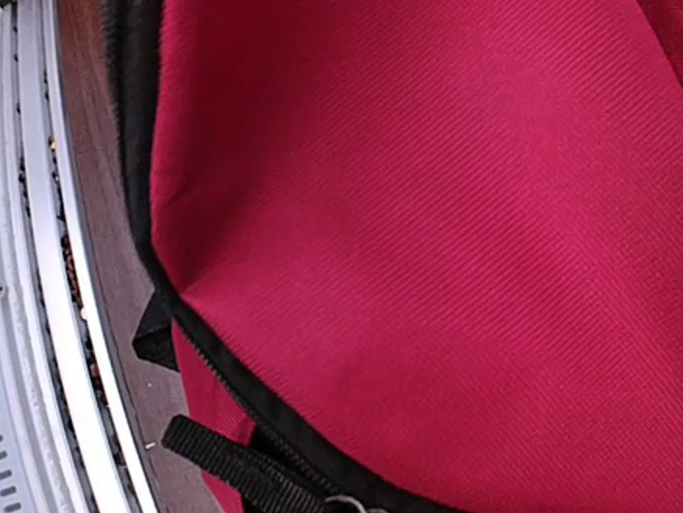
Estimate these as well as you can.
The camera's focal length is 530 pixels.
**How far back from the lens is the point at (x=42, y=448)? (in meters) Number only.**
0.270

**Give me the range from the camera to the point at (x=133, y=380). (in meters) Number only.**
0.272

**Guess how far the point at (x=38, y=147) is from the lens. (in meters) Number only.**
0.336

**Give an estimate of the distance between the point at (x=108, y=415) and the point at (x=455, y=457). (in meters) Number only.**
0.237

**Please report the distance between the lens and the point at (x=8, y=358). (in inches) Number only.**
11.5

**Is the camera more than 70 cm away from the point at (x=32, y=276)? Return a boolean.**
false

